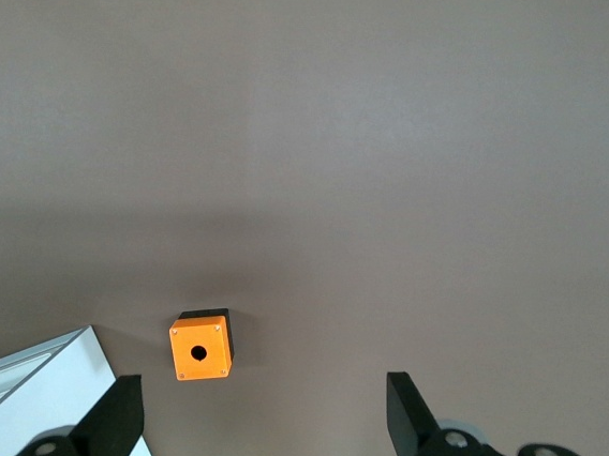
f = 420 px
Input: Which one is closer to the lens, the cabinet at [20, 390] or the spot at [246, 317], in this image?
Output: The cabinet at [20, 390], it seems.
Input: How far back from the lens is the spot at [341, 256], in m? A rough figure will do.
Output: It's 0.60 meters away.
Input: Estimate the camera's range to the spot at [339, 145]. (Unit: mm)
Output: I'd say 574 millimeters.
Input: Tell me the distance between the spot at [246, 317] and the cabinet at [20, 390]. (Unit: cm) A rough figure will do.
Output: Approximately 29 centimeters.
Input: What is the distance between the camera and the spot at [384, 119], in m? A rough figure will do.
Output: Depth: 0.57 meters.
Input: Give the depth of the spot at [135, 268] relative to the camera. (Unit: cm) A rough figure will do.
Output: Around 60 centimeters.
